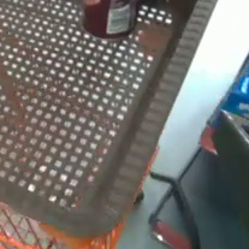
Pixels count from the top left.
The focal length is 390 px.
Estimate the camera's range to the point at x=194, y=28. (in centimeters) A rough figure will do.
roughly 39cm
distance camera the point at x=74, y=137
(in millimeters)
roughly 397mm
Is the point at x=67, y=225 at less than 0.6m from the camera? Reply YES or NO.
YES
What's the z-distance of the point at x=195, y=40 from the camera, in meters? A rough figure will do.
roughly 0.38m
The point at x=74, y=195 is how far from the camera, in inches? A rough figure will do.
roughly 14in
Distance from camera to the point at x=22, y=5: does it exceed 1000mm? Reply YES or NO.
NO
